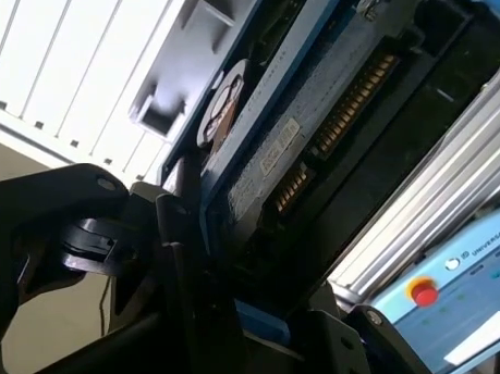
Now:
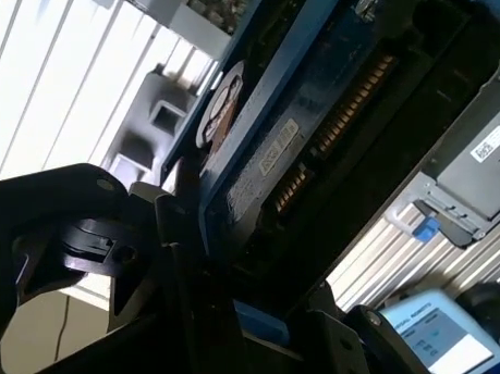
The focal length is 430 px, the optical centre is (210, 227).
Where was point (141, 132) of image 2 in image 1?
out of view
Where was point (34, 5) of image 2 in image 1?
out of view
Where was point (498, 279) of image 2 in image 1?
out of view
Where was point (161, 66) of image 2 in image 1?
out of view
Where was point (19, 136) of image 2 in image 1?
out of view
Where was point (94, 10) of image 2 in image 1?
out of view
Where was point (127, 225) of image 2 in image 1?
on the gripper
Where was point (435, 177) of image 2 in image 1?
out of view
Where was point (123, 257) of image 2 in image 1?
on the gripper
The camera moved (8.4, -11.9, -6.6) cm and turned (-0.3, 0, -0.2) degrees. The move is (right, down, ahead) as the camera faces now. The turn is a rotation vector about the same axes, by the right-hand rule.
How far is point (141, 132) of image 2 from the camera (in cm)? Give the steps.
Match in image 1: out of view, so can't triangulate
Depth by eye ≈ 45.5 cm
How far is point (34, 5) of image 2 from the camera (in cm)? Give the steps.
Match in image 1: out of view, so can't triangulate
Depth by eye ≈ 39.4 cm
